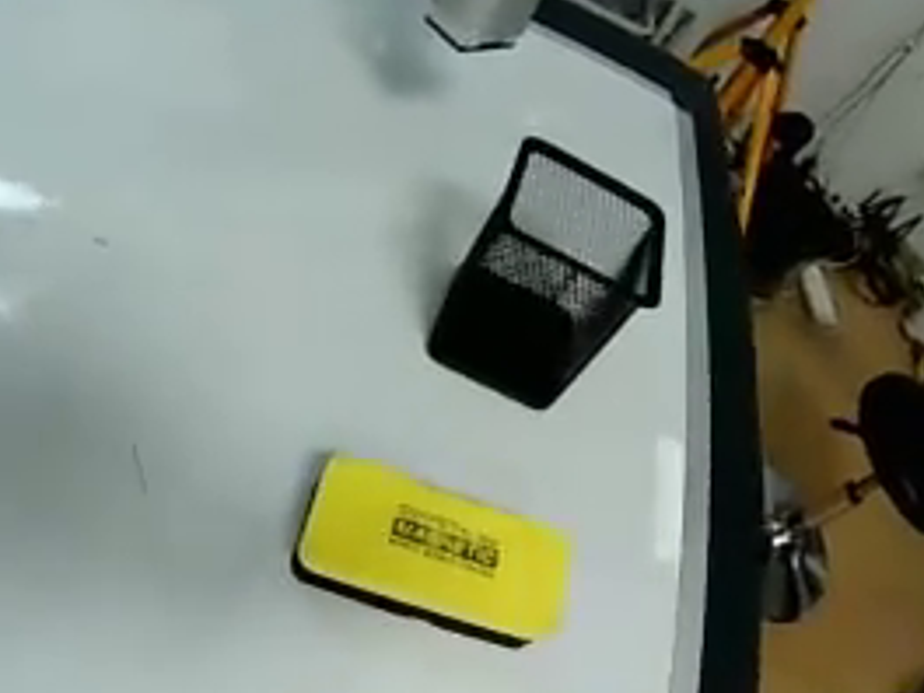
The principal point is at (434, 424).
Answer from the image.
Q: Where would the yellow eraser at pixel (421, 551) be in the camera's coordinate system (x forward, y right, z up)? Give x, y, z in millimetres.
A: (288, -2, -52)
